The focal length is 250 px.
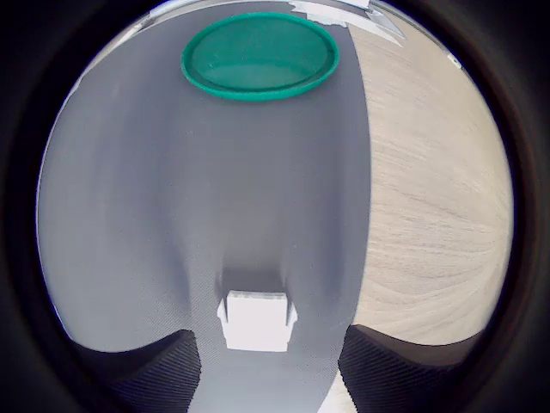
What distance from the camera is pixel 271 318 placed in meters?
0.083

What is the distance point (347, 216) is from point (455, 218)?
0.079 meters

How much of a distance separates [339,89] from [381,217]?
0.213 ft

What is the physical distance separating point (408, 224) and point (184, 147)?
10.9cm

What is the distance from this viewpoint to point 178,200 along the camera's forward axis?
0.095 meters

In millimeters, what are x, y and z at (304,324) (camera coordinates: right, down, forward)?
(12, 49, 96)

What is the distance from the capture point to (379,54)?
105 millimetres

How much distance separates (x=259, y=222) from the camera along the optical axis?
0.096m

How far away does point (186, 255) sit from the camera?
94mm

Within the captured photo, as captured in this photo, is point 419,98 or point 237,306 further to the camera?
point 419,98

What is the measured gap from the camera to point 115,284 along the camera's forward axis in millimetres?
91

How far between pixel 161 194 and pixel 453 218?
15.6 cm

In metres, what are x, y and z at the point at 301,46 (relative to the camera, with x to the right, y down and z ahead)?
(0.013, -0.092, 0.099)

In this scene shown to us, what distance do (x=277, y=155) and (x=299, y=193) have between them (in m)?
0.018

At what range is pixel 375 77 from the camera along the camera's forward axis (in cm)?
10.3

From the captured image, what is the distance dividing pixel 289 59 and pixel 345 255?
9.9cm

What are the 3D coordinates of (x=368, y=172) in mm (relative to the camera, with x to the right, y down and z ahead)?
(40, -18, 100)

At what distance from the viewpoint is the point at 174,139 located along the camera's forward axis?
96 millimetres

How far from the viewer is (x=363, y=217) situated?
0.325 feet
